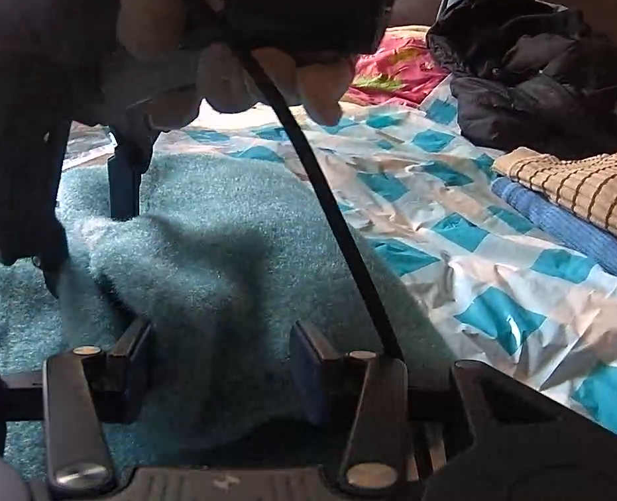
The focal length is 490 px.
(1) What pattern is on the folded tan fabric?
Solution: Dark grid-like lines.
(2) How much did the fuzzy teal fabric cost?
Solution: I can't tell its price from the photo.
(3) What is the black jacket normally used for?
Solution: It is worn over other clothes to keep warm.
(4) In three-dimensional space, how far apart are the checked plastic sheet at pixel 520,285 and the black jacket at pixel 553,73?
Solution: Approximately 58.9cm.
